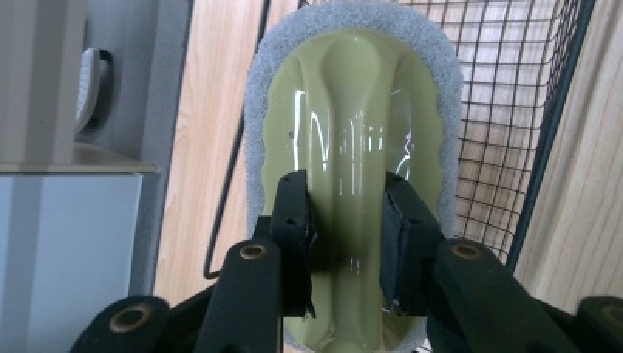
**Any glossy olive scrubber in view?**
yes

**Report the depth value at the spot at pixel (11, 259). Measure in metres. Leave out the unit.**
1.124

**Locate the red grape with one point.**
red grape not found

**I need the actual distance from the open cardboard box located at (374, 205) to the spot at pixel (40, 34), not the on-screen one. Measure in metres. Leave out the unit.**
not found

